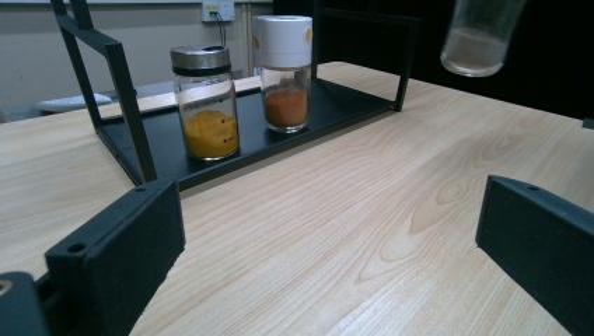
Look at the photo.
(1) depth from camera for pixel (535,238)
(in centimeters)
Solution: 7.1 centimeters
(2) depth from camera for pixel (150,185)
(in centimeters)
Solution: 8.6 centimeters
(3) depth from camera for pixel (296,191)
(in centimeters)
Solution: 31.0 centimeters
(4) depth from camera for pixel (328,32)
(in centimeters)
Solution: 145.0 centimeters
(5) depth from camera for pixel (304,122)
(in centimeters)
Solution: 42.4 centimeters
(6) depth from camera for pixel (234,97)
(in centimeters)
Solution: 32.8 centimeters
